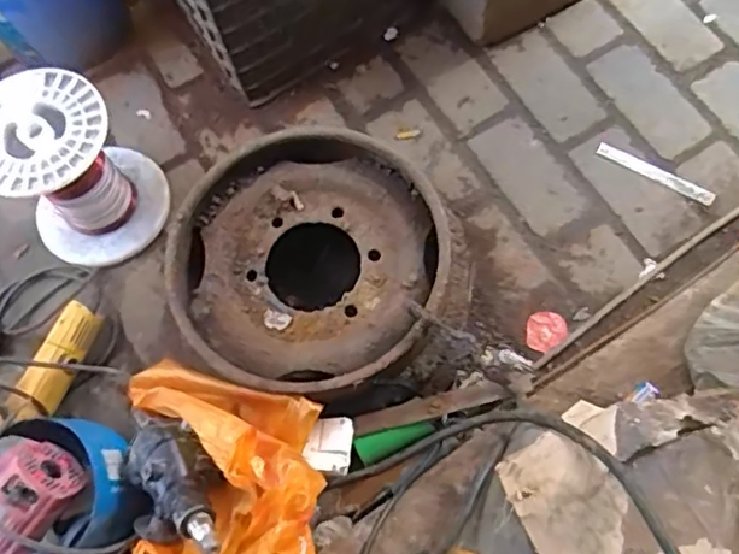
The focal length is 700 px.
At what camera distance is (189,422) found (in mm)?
913

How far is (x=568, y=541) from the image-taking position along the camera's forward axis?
67.6 centimetres

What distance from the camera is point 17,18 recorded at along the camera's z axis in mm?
1236

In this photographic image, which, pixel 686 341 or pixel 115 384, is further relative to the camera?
pixel 115 384

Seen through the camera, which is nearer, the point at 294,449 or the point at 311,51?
the point at 294,449

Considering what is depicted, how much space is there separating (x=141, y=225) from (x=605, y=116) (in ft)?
2.678

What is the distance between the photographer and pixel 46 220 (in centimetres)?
123.3

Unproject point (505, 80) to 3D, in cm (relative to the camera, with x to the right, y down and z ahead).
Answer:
(24.4, -34.9, 125.7)

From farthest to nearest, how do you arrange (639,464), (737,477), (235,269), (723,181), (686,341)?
(723,181)
(235,269)
(686,341)
(639,464)
(737,477)

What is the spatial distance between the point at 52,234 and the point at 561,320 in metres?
0.864

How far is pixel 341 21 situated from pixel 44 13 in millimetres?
519

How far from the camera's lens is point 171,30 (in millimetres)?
1390

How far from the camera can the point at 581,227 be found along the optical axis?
1.131m

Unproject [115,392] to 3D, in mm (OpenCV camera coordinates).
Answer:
(-406, 186, 1137)

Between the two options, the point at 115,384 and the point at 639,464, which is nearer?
the point at 639,464

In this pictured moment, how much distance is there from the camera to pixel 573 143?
1202 mm

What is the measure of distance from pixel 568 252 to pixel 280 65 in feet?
1.994

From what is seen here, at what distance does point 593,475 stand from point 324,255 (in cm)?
61.9

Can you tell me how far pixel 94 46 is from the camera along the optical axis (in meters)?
1.396

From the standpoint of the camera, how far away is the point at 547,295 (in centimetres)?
108.8

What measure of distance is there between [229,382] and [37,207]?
0.543 m

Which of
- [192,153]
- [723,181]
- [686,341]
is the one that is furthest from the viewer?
[192,153]

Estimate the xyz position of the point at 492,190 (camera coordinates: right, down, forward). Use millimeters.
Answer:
(205, -142, 1168)
